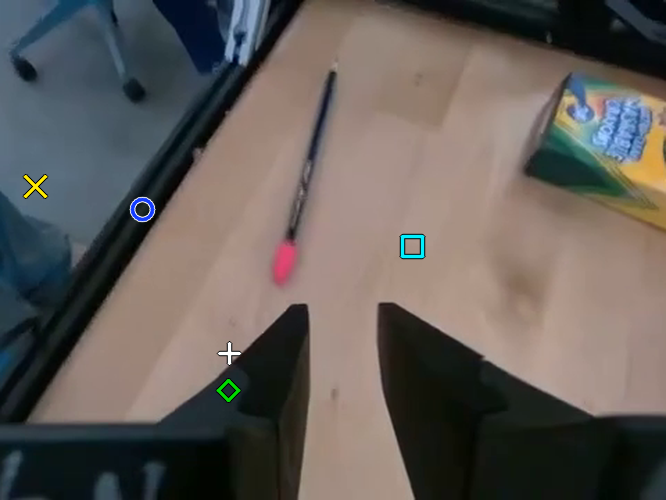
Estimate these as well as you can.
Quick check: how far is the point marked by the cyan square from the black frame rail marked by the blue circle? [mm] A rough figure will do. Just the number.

172

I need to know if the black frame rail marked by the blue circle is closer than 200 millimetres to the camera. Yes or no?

No.

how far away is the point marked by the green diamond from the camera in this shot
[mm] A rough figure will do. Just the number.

64

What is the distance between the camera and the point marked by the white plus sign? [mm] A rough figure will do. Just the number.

247

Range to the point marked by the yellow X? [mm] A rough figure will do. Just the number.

1154

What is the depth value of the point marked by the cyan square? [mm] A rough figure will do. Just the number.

278

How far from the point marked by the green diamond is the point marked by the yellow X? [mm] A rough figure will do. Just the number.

1355

